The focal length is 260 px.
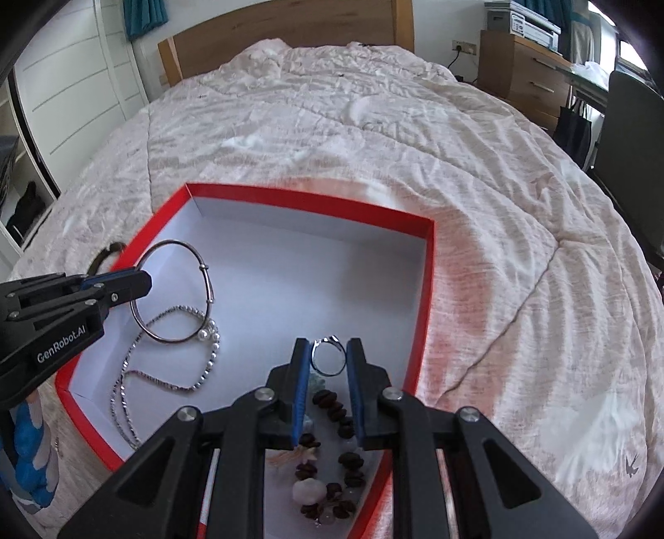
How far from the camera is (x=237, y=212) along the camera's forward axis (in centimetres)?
19.5

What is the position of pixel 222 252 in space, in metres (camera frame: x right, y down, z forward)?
(-0.083, -0.021, 0.187)

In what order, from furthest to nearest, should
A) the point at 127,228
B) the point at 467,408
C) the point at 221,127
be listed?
1. the point at 221,127
2. the point at 127,228
3. the point at 467,408

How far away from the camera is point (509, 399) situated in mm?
100

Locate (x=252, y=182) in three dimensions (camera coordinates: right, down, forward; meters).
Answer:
(-0.079, -0.101, 0.244)

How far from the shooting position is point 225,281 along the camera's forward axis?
17.2 centimetres

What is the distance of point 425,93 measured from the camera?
465 mm

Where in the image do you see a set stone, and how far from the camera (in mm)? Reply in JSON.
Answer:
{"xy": [328, 360], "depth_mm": 132}

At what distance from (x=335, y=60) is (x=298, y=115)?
615 mm

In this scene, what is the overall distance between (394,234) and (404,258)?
1.8 centimetres

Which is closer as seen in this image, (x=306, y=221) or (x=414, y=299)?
(x=414, y=299)

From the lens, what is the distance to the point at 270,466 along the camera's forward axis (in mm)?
104

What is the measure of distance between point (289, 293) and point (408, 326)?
77mm

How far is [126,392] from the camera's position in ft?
0.407

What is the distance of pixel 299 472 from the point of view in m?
0.100

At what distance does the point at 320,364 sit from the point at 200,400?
77 millimetres

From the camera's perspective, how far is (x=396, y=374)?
0.124 meters

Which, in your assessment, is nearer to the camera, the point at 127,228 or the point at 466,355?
the point at 466,355
